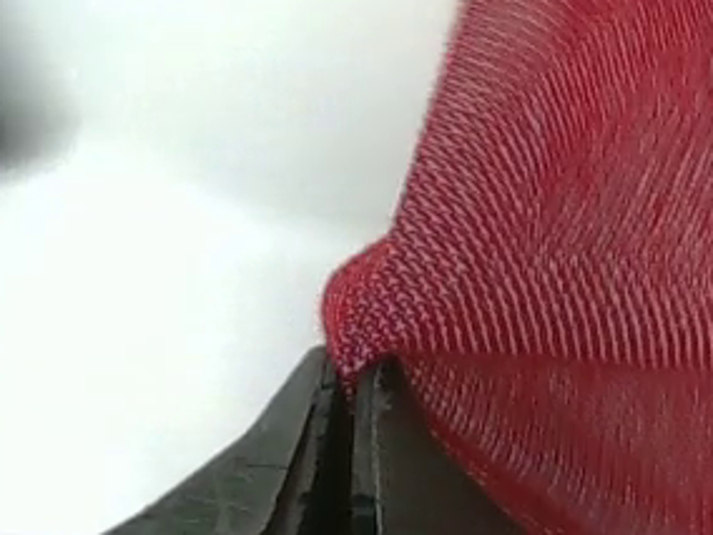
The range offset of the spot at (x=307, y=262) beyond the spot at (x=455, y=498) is 12.4 centimetres.
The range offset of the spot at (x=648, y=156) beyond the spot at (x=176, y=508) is 6.6 centimetres.
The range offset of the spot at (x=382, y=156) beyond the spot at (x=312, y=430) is 9.4 centimetres.
